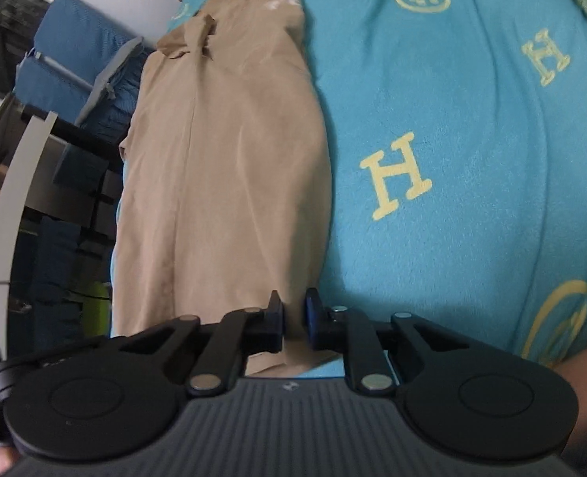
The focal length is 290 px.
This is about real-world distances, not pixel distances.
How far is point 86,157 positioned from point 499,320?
1562mm

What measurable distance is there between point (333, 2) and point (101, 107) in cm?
105.4

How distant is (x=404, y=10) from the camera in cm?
21.0

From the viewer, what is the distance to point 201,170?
11.32 inches

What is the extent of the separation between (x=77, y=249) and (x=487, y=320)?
1458 mm

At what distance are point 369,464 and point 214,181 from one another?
0.267 m

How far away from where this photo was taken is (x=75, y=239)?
3.552 ft

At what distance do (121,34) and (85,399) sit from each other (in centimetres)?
152.7

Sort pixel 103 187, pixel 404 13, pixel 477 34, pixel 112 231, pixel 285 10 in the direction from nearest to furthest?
pixel 477 34
pixel 404 13
pixel 285 10
pixel 112 231
pixel 103 187

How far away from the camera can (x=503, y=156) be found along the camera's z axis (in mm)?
139

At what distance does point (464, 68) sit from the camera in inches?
6.47

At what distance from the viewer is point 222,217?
248mm

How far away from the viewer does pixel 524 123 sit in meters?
0.134

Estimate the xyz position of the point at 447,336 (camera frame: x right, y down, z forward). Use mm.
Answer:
(47, 30, 77)

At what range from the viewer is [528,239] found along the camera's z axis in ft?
0.402

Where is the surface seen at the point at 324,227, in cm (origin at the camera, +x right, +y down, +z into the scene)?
(2.0, -0.7, 19.0)

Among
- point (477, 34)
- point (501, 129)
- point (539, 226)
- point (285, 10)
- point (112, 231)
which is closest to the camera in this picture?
point (539, 226)

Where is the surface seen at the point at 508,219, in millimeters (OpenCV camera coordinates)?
(120, -9, 131)

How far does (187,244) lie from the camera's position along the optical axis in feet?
0.881

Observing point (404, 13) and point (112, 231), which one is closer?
point (404, 13)

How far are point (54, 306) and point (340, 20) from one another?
4.591 ft

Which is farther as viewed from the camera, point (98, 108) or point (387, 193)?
point (98, 108)
